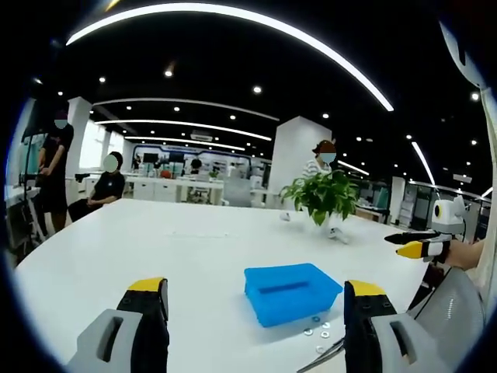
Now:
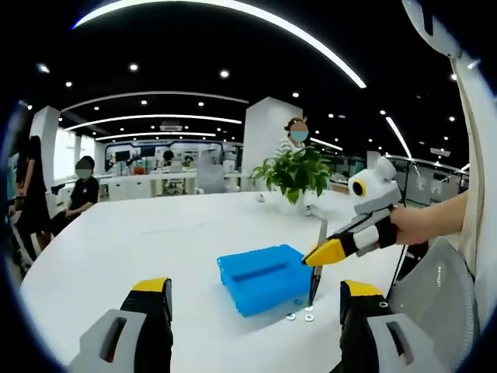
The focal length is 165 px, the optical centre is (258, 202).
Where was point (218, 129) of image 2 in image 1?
[248, 144]
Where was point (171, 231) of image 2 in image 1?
[196, 238]
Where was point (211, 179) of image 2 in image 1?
[237, 193]
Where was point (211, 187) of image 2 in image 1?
[237, 200]
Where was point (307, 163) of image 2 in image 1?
[336, 186]
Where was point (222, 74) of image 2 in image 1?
[255, 90]
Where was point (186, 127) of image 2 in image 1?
[216, 139]
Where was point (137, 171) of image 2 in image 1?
[163, 174]
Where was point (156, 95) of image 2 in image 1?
[189, 104]
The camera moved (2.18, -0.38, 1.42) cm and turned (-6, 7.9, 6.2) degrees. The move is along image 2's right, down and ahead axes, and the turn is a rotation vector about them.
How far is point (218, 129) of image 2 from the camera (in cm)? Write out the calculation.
In image 1: (248, 144)
Lens distortion: too large to triangulate
Depth by eye ≈ 486.2 cm
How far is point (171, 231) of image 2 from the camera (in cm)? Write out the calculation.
In image 1: (196, 238)
Lens distortion: too large to triangulate
Depth by eye ≈ 49.8 cm
